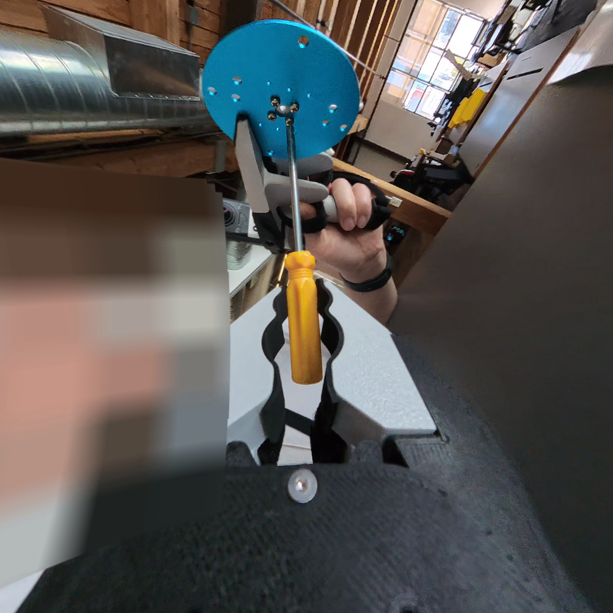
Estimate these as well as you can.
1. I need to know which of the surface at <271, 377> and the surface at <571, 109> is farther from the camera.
Looks like the surface at <571, 109>.
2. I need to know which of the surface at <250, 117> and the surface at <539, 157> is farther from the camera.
Looks like the surface at <539, 157>.
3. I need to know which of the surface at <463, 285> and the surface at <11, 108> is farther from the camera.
Looks like the surface at <11, 108>.
